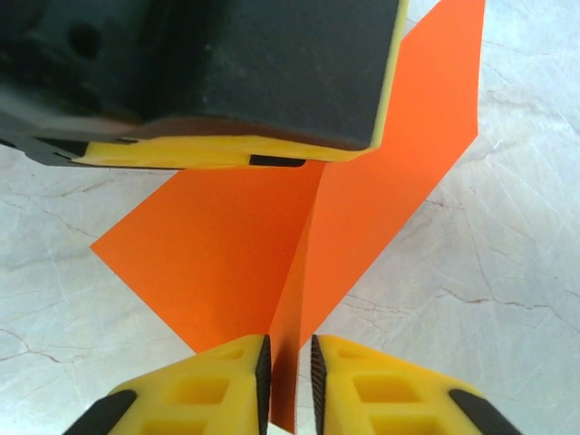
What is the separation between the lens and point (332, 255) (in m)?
0.17

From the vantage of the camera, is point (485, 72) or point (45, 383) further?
point (485, 72)

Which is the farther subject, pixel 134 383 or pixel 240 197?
pixel 240 197

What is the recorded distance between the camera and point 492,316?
18.6 cm

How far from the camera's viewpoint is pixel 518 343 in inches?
7.36

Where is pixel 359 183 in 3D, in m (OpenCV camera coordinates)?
(0.038, -0.018, 0.183)

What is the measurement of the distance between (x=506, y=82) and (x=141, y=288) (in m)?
0.24

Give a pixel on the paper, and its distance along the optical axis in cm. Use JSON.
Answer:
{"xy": [227, 254], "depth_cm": 16.2}

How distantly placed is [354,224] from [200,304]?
8.3cm

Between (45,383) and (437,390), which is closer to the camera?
(437,390)

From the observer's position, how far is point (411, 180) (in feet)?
0.62

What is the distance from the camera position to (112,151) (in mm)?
70

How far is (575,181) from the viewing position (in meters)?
0.22

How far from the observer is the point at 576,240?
20.9 centimetres

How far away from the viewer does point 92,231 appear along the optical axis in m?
0.15

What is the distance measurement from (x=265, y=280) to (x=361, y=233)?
54mm

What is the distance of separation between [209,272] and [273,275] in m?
0.03

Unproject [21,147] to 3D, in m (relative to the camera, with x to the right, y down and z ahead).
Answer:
(-0.053, -0.014, 0.071)
